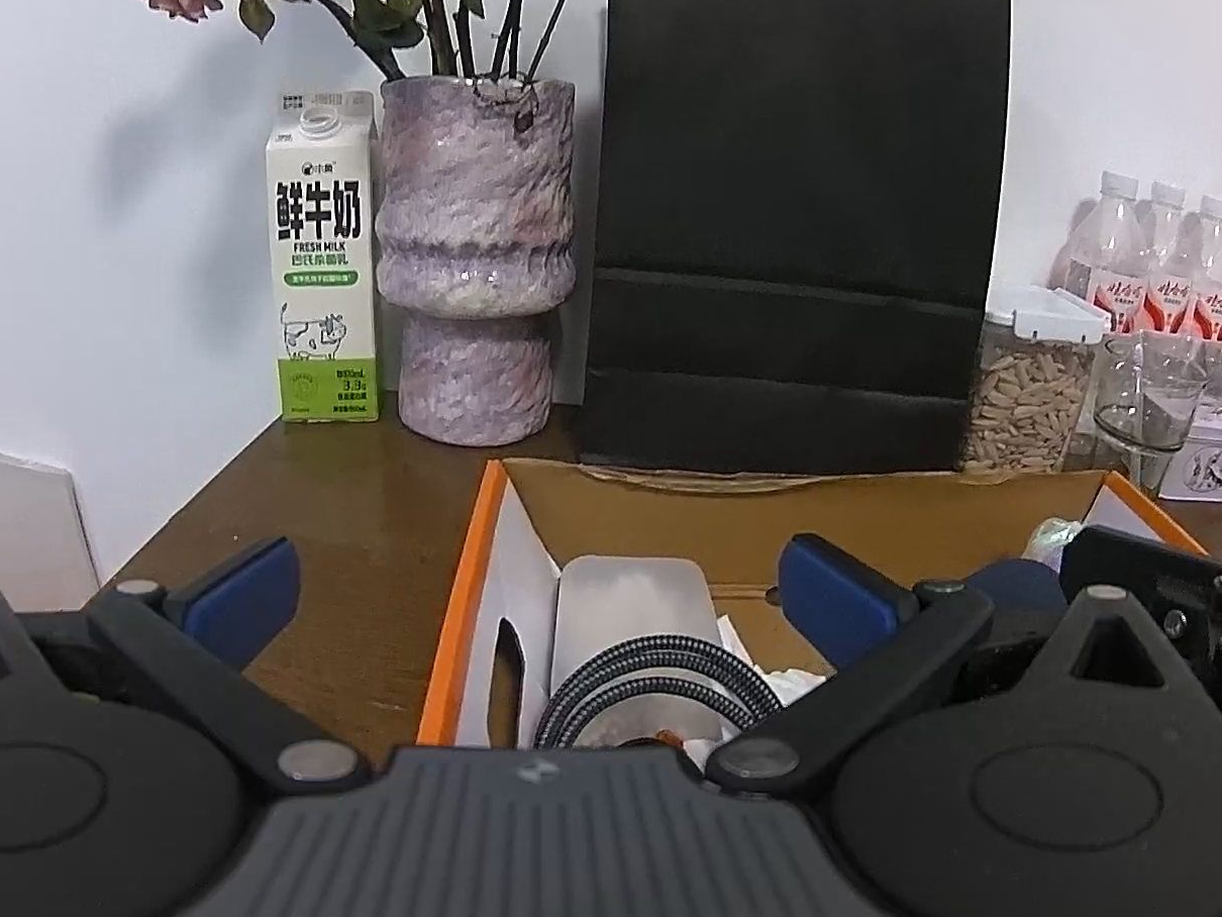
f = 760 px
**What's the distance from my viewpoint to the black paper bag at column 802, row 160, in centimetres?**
42.3 cm or so.

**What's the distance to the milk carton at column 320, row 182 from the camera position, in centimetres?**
Looks like 48.5 cm.

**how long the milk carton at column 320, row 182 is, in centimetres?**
Looks like 23.5 cm.

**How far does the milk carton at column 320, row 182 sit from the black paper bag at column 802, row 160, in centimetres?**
Estimated: 31.1 cm.

